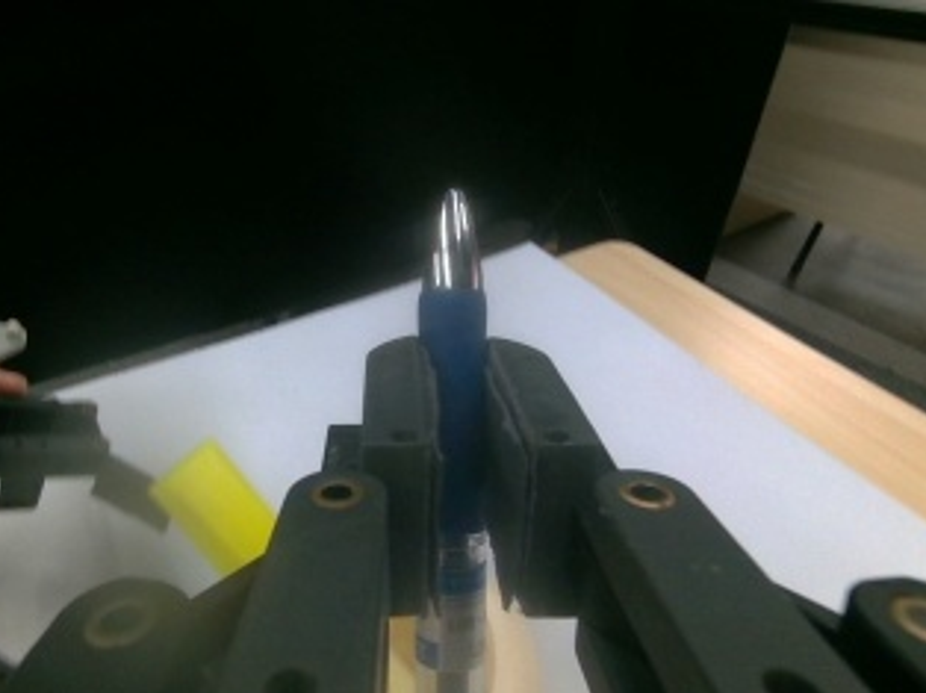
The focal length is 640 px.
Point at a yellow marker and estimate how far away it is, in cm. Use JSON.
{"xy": [204, 493], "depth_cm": 18.8}
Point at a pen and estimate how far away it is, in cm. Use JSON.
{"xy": [452, 299], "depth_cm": 9.5}
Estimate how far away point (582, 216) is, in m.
1.29
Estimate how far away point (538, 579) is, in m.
0.08
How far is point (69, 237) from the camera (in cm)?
73.8
